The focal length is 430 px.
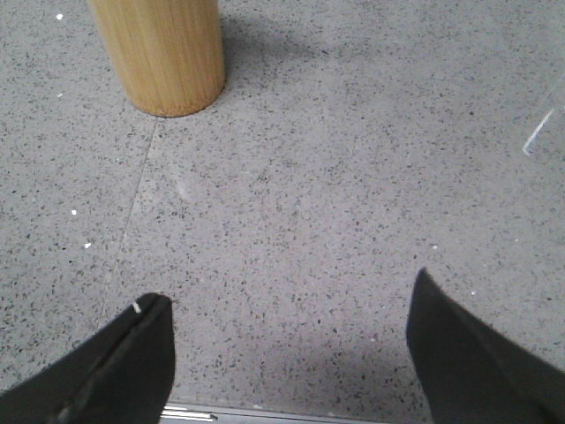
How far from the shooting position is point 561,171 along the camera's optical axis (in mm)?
310

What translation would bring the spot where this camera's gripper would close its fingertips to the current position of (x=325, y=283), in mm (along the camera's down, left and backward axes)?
(19, -25, -151)

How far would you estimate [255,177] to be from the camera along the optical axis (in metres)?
0.305

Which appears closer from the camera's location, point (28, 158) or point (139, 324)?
point (139, 324)

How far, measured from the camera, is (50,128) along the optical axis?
324 millimetres

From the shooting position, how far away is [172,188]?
300 millimetres

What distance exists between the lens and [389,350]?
0.249 meters

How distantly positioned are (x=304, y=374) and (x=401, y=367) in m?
0.054

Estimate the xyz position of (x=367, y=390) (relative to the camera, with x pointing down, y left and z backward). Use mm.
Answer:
(103, -48, -238)

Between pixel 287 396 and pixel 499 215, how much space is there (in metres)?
0.180

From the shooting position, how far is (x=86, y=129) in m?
0.324

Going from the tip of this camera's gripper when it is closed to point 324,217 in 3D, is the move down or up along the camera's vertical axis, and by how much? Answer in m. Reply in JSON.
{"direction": "up", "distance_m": 0.021}

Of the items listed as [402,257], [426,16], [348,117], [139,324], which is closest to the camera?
[139,324]

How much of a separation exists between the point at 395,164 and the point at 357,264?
83 mm

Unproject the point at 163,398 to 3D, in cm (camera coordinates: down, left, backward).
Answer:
(4.8, 2.8, -10.8)

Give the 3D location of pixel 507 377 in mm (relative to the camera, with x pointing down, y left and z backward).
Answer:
(29, -37, -71)

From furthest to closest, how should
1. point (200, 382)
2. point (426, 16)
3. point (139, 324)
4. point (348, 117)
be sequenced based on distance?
point (426, 16) > point (348, 117) > point (200, 382) > point (139, 324)

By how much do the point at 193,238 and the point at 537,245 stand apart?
22.1 centimetres

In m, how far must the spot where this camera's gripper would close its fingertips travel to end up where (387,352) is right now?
0.154

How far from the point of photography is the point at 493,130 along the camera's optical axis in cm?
32.8

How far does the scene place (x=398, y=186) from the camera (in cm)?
30.2

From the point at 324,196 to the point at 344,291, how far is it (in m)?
0.067

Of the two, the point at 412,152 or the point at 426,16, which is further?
the point at 426,16

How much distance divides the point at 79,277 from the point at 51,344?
0.040 metres

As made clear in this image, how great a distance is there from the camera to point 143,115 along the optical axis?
332 millimetres

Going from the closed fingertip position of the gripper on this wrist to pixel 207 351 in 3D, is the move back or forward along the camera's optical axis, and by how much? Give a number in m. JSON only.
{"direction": "forward", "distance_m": 0.131}

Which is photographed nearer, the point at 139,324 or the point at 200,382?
the point at 139,324
